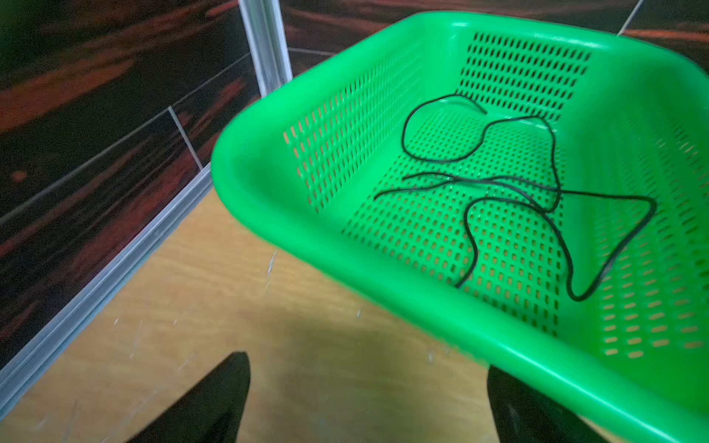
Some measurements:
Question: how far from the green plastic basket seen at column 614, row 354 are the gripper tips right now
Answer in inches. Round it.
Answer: About 6 inches

